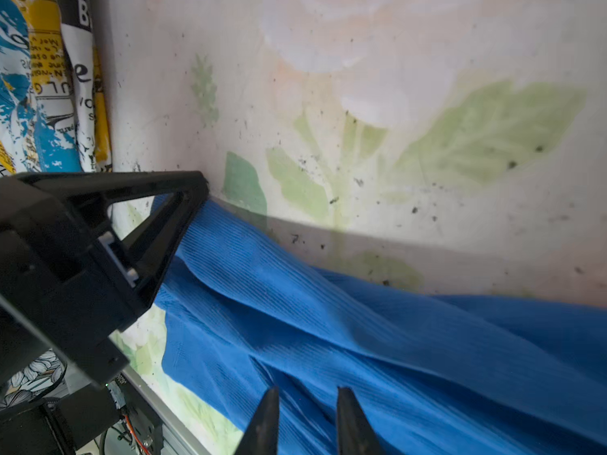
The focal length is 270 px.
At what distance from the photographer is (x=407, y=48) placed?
0.10 meters

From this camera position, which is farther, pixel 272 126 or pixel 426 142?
pixel 272 126

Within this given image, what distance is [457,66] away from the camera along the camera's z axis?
3.67 inches

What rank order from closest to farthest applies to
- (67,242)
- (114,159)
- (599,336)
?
(599,336)
(67,242)
(114,159)

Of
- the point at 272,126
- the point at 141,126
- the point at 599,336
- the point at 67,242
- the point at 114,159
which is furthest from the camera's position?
the point at 114,159

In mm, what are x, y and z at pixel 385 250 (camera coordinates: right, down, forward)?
(36, 10, 120)

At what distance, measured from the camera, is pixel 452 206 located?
101mm

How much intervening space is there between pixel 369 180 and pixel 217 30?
11.2 centimetres

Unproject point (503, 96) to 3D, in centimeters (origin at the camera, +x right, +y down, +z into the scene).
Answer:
(6.3, -3.8, 8.8)

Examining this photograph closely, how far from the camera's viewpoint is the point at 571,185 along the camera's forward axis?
8.2 centimetres

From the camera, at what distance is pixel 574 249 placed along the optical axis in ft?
0.27

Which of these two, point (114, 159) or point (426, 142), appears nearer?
point (426, 142)

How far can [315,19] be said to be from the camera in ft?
0.39

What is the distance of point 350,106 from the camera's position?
0.383 feet

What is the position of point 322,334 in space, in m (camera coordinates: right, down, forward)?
(0.009, 0.046, 0.120)

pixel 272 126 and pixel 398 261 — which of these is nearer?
pixel 398 261

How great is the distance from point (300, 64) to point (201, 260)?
11.5 cm

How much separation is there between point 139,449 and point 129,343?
166mm

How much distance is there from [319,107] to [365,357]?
0.347 feet

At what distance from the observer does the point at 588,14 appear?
2.95 inches

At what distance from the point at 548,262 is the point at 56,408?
1.529ft

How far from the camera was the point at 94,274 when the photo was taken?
0.11 m

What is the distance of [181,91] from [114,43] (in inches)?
3.29
